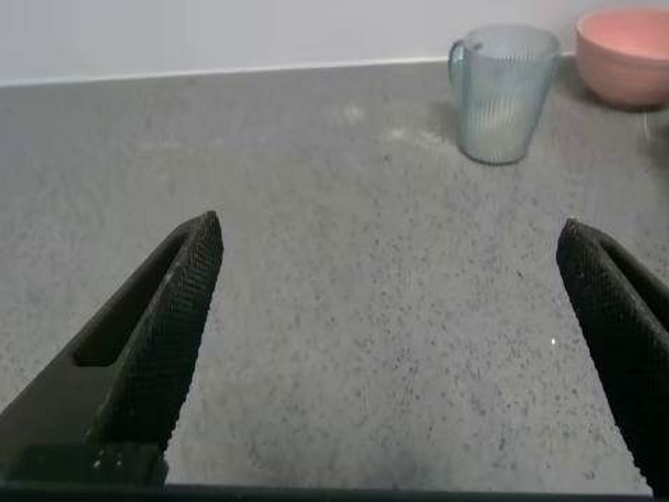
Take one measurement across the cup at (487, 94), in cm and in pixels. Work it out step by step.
True span: about 8.5 cm
Opposite edges: (453, 94), (547, 94)
Apparent span = 547 - 453 = 94 px
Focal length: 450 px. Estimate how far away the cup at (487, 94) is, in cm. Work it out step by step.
Distance = focal length * true span / apparent span = 450 * 8.5 / 94 = 40.7 cm
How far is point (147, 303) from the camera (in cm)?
8.8
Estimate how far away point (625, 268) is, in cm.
9.9
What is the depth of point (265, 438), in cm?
26.6
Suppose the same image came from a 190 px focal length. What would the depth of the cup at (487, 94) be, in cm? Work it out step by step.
Distance = focal length * true span / apparent span = 190 * 8.5 / 94 = 17.2 cm
